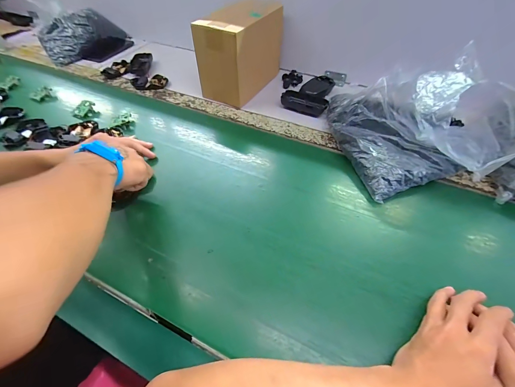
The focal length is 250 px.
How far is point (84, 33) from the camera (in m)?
0.752
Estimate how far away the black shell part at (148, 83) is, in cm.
68.2
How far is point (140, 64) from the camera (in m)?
0.736
